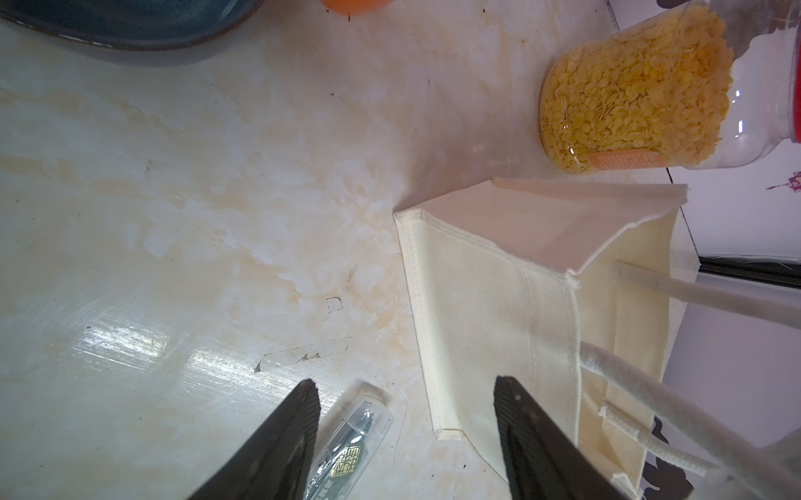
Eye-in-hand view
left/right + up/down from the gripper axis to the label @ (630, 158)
right: 22.8 cm, up: 3.0 cm
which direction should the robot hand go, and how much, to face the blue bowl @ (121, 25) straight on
left: 14.0 cm, up: 11.5 cm
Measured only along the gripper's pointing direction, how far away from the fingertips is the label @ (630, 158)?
approx. 22.2 cm
